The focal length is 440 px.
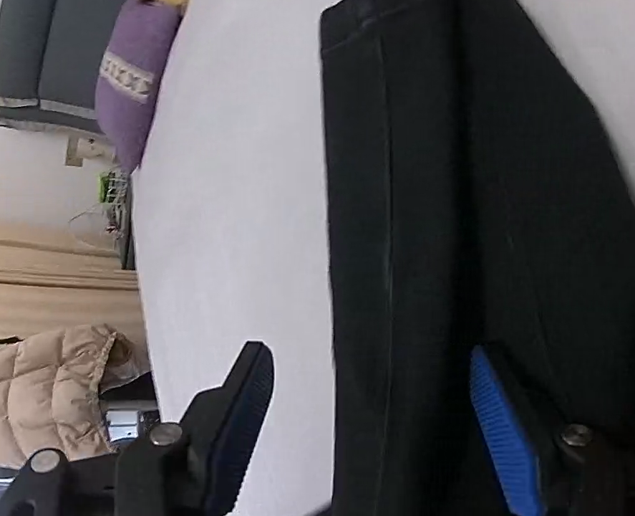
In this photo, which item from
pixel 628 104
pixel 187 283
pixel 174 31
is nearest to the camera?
pixel 628 104

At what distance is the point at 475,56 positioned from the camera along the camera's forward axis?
0.121m

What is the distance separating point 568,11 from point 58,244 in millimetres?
2222

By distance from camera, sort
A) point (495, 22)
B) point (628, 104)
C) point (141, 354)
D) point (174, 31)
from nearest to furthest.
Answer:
point (628, 104) → point (495, 22) → point (174, 31) → point (141, 354)

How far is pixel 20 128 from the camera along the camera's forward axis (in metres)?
1.639

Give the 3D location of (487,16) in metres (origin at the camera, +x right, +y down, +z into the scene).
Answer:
(0.052, -0.076, 0.116)

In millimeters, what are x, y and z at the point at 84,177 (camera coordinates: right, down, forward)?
(-1153, -374, 1917)

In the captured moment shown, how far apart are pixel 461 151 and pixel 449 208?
0.060ft

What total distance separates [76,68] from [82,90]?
4.09 inches

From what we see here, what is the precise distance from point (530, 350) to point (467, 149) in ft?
0.207

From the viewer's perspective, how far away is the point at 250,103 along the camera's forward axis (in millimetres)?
298

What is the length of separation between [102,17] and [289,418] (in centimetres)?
185.6

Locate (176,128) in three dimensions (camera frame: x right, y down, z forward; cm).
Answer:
(-20.3, -17.9, 58.3)

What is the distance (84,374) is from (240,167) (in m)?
1.228

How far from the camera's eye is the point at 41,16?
1361 mm

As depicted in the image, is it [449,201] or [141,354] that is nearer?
[449,201]

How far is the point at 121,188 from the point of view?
6.089ft

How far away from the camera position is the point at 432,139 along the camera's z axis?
131 millimetres

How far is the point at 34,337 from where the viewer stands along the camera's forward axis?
1.219 metres

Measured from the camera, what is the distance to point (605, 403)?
86mm

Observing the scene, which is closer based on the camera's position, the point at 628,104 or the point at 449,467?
the point at 628,104

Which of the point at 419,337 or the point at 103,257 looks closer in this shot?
the point at 419,337

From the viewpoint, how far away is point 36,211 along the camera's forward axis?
74.97 inches
